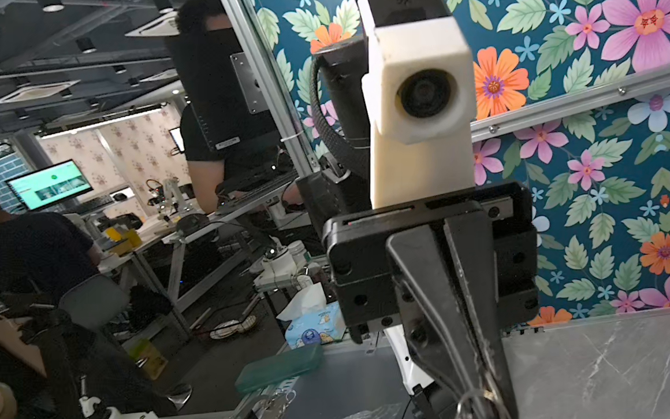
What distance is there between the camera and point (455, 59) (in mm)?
122

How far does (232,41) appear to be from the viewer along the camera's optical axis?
908 millimetres

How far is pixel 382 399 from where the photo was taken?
0.723 meters

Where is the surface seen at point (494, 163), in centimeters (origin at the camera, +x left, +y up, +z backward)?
(-30.0, 8.3, -68.8)

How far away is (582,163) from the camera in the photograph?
0.614m

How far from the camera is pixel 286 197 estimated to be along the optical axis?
104.7cm

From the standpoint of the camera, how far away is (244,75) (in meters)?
0.928

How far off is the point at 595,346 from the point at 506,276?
57.5cm

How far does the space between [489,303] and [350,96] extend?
0.460 feet

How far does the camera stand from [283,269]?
1.439m

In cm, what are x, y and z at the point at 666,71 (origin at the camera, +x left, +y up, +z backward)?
(-49.7, 20.2, -48.9)

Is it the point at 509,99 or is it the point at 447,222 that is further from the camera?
the point at 509,99

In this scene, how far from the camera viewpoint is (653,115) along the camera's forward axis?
1.761 feet

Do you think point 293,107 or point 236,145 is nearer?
point 293,107

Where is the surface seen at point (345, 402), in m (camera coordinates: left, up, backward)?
(-0.025, -0.357, -0.772)

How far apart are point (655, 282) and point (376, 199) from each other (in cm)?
75.1

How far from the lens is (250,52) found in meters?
0.781

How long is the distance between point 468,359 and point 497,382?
0.011 metres

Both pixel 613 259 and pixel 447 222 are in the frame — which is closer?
pixel 447 222

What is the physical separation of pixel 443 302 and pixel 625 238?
0.701m

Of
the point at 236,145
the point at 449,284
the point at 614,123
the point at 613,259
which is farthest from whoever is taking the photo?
the point at 236,145

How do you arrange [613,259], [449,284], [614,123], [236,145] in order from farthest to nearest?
[236,145] > [613,259] > [614,123] > [449,284]

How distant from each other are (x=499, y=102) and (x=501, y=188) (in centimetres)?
53.6
